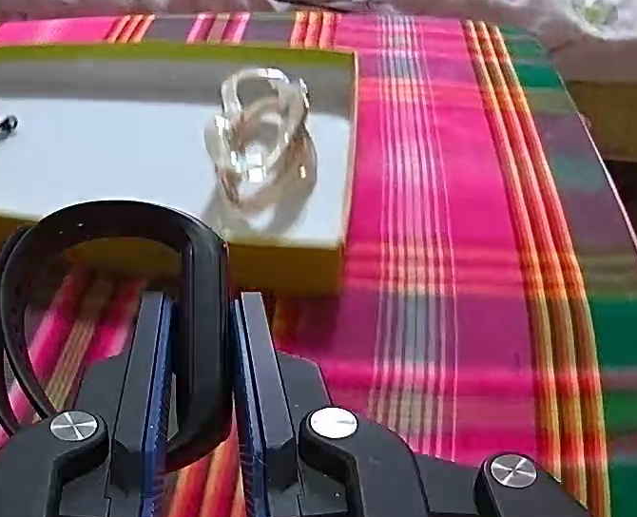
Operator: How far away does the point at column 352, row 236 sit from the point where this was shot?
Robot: 27.2 cm
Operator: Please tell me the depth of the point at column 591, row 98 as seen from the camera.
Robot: 68.6 cm
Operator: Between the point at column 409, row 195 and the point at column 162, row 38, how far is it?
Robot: 23.1 cm
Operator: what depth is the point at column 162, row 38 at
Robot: 39.7 cm
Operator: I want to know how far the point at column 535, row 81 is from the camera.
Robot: 36.6 cm
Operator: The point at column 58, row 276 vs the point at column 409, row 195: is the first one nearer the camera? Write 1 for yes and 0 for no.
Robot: 1
